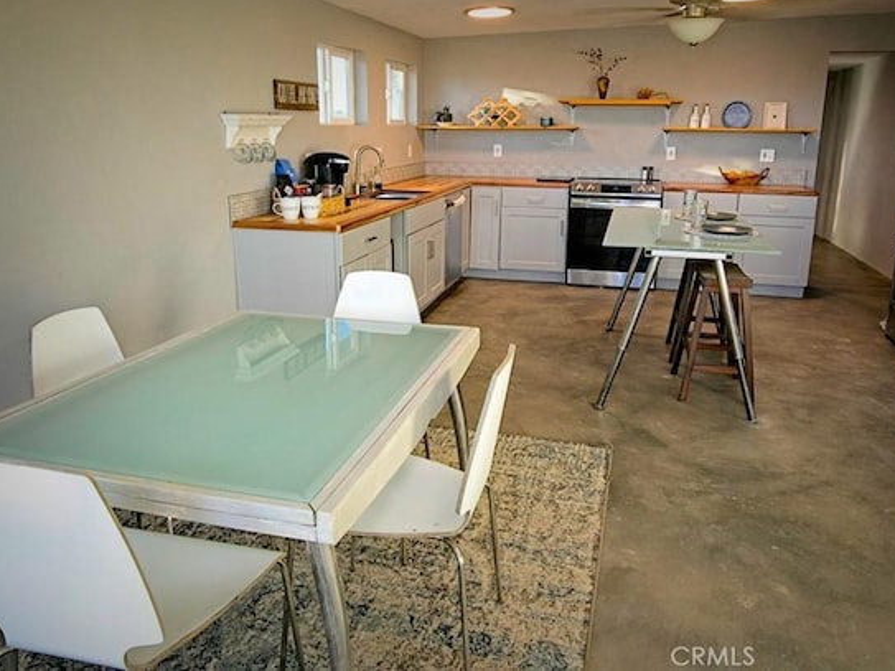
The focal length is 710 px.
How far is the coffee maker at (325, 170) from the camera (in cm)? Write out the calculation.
Edge pixels: (300, 168), (349, 168)
Real size ≈ 29.4 cm
Apparent size = 349 − 300 = 49 px
Depth = focal length × real size / apparent size = 710 × 29.4 / 49 = 426.0 cm
